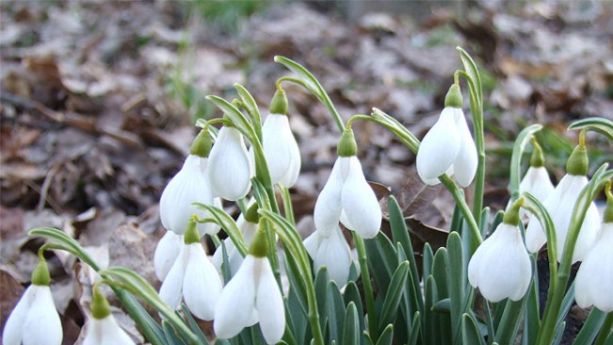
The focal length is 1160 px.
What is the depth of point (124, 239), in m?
0.43
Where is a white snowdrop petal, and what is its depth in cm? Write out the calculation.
Pixel: (268, 303)
Endpoints: (262, 258), (275, 342)
Apparent size = sqrt((275 - 262)^2 + (342 - 258)^2) = 85 px
Actual size: about 1.9 cm
Depth = focal length * actual size / apparent size = 1160 * 1.9 / 85 = 25.9 cm
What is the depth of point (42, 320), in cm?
26.9
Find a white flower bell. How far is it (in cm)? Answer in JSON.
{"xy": [608, 266], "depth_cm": 26.2}
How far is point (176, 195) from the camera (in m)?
0.28
